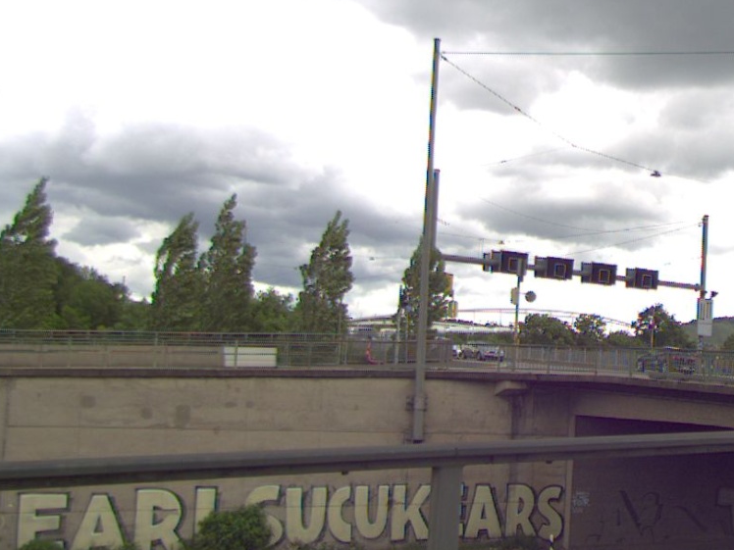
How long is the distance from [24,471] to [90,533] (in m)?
2.71

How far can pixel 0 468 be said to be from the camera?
31691 mm

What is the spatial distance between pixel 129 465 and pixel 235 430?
11.0 feet

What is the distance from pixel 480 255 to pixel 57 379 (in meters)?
28.9

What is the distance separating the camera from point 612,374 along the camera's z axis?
32.3 m

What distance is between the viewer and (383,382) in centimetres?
3553

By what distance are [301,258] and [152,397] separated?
1654cm

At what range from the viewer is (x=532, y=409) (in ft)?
122

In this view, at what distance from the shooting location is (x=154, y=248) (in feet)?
146

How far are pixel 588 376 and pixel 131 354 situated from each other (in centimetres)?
1741

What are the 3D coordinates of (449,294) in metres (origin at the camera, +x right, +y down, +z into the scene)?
(4.78, 1.05, 55.36)

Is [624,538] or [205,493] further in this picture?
[624,538]

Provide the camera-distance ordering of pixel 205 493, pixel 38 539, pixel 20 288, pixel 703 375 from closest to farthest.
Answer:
1. pixel 703 375
2. pixel 38 539
3. pixel 205 493
4. pixel 20 288

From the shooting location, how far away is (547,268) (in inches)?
2249

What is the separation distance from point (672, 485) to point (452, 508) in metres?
10.0

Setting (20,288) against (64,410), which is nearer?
(64,410)

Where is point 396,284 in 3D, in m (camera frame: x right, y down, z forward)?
(1.49, 0.44, 45.27)

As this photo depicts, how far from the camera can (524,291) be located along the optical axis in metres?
36.7

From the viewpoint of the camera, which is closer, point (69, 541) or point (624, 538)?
point (69, 541)

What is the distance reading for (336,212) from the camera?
157ft

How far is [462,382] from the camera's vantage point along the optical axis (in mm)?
36475

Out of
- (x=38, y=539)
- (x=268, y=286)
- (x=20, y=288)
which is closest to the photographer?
(x=38, y=539)

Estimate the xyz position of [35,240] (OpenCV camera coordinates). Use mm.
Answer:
(-12814, -1218, 42559)
